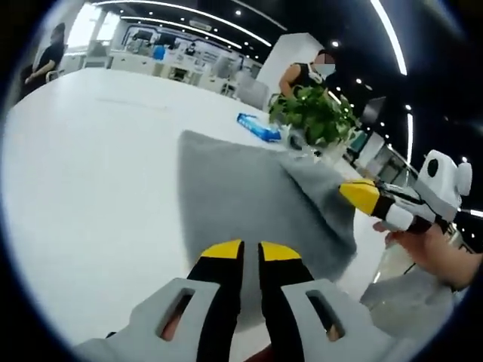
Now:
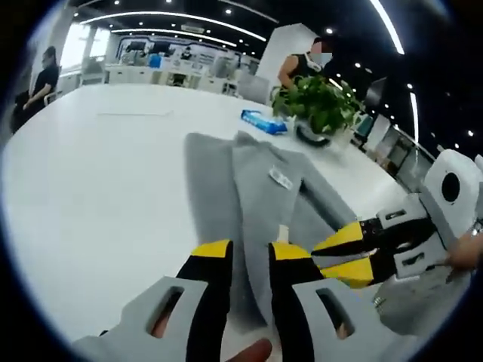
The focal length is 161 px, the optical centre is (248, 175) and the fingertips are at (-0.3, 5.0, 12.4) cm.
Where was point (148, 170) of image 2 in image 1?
[140, 163]
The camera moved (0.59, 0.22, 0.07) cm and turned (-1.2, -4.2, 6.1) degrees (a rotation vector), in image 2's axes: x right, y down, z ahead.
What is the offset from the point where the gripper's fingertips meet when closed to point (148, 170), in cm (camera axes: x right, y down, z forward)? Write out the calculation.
Same point in image 1: (140, 163)
Lens distortion: too large to triangulate
Depth ≈ 20.8 cm
Right of the camera ≈ -15.0 cm
Down from the camera ≈ -0.7 cm
From the fingertips = (right, down, depth) - fingertips = (-15.0, -0.7, 20.8) - (-0.3, 5.0, 12.4) = (-14.7, -5.7, 8.4) cm
Is that point where the fingertips would close? no
